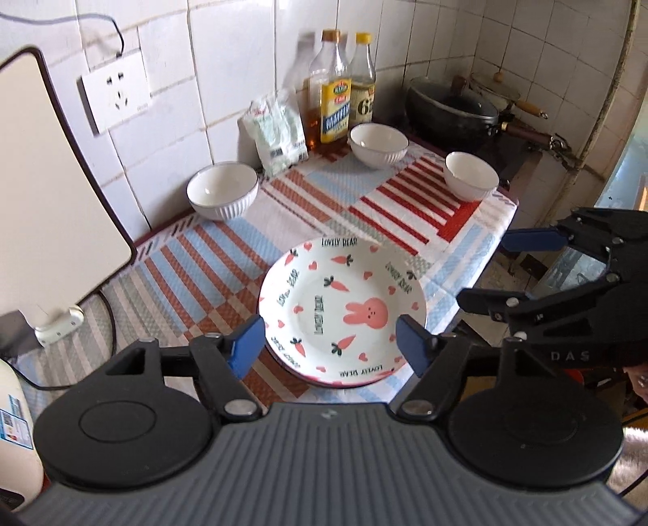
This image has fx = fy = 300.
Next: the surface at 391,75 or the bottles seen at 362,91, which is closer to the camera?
the bottles seen at 362,91
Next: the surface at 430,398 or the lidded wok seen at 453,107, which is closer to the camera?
the surface at 430,398
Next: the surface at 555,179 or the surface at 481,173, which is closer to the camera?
the surface at 481,173
